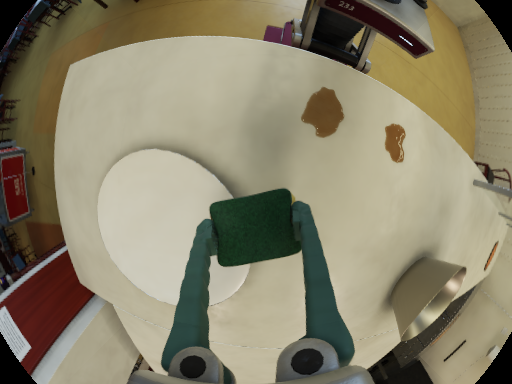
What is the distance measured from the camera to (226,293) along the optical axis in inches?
11.22

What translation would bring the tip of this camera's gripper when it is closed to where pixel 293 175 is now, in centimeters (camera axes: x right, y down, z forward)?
(5.7, -5.4, 7.9)

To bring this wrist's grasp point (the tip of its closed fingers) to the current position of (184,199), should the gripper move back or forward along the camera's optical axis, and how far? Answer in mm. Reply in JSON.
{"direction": "forward", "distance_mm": 79}

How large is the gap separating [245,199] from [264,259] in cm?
6.2

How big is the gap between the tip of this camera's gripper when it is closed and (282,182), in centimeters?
10.1

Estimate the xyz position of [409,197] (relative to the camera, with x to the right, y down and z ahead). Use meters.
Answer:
(0.310, 0.011, 0.259)

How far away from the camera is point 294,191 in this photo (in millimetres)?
256

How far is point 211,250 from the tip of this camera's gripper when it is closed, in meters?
0.05

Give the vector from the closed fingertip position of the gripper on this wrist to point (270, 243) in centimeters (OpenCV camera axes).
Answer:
(1.6, 1.9, -1.0)

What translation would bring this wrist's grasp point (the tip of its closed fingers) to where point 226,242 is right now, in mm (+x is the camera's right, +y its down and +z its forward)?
(-26, 18, -12)

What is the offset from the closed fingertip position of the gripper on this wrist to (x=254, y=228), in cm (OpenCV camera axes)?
(0.1, 0.5, -0.4)

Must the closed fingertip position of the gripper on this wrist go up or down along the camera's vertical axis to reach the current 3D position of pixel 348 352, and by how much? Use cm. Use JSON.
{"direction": "down", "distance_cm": 1.8}

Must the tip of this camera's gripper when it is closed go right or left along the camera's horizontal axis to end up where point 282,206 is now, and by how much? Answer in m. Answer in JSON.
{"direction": "right", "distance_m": 0.027}

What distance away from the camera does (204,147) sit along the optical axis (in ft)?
0.79

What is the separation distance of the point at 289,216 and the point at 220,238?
67mm

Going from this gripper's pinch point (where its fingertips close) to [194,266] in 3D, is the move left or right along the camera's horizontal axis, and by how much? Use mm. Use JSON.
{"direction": "left", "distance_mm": 36}

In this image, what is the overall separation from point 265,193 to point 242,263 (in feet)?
0.23

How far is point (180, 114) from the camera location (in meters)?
0.23

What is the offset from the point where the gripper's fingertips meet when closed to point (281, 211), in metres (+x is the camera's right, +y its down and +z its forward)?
(0.026, -0.012, -0.009)

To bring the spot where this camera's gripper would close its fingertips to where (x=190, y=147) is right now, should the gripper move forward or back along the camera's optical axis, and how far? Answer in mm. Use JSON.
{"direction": "forward", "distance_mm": 69}
